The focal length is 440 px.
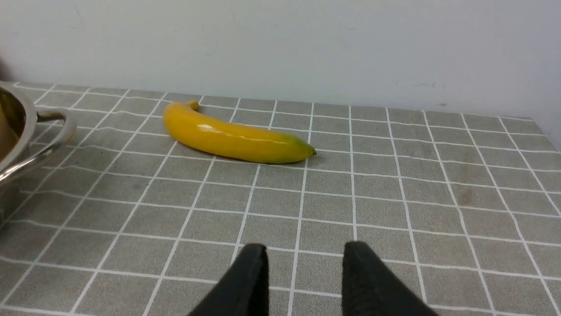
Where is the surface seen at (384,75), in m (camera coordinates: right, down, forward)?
(0.130, -0.103, 0.554)

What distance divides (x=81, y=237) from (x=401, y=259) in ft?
0.831

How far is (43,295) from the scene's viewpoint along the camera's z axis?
311 mm

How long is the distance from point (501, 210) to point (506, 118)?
0.651 ft

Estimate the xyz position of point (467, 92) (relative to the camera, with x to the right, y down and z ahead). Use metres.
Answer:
(0.235, -0.082, 0.556)

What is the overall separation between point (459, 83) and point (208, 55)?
0.315 metres

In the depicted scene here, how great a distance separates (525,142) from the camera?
499 mm

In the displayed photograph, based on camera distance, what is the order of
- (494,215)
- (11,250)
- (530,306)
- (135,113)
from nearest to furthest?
(530,306)
(11,250)
(494,215)
(135,113)

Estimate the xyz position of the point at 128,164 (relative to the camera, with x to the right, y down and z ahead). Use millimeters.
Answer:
(-151, 6, 447)

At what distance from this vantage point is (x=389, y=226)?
37.6 centimetres

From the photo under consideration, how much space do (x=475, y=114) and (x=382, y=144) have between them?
0.165 meters

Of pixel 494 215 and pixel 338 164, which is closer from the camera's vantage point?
pixel 494 215

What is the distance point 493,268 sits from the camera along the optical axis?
0.338m

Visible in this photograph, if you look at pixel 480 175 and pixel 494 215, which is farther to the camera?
pixel 480 175

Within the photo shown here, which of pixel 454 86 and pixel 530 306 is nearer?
pixel 530 306

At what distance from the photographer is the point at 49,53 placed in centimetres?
58.5

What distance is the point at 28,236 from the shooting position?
359 millimetres

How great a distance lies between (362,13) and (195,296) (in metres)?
0.365

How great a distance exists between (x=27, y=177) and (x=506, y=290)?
422 millimetres

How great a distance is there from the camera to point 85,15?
1.807ft

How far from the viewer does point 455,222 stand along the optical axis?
381mm

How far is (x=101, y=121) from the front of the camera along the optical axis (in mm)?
518

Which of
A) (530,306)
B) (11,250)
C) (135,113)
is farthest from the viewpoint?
(135,113)
